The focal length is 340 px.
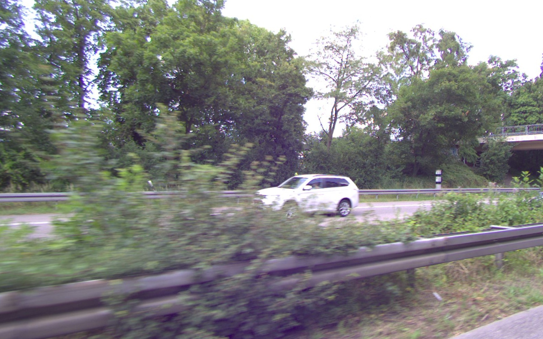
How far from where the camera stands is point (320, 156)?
24.3 m

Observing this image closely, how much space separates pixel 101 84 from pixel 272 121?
19281mm

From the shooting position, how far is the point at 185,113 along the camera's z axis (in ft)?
60.6

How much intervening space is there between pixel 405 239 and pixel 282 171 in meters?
18.9

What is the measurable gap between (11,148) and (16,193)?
369cm

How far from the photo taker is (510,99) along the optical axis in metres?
42.8

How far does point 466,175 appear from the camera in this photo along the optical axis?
3295 centimetres

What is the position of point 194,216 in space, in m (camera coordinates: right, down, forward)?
(-0.68, 0.40, 3.01)

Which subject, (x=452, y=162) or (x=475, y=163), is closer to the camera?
(x=452, y=162)

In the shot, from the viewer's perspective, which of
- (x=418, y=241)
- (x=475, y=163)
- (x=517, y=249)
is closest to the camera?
(x=418, y=241)

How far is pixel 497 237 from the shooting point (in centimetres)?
462

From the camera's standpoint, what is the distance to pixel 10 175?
51.2ft

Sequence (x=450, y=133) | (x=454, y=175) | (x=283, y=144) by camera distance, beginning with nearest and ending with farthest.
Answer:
(x=283, y=144), (x=450, y=133), (x=454, y=175)

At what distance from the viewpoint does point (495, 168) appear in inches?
1413

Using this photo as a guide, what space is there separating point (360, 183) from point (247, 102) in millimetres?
7738

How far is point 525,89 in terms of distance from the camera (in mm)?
43071

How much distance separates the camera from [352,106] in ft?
71.7

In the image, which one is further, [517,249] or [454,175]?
[454,175]

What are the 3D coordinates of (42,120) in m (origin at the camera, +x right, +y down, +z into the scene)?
(-11.17, -2.33, 16.85)

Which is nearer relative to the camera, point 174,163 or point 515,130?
point 174,163

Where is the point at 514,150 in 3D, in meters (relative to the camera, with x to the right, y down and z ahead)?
(30.51, -2.35, 42.12)

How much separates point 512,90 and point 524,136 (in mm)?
11332

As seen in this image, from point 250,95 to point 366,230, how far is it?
18.4 metres
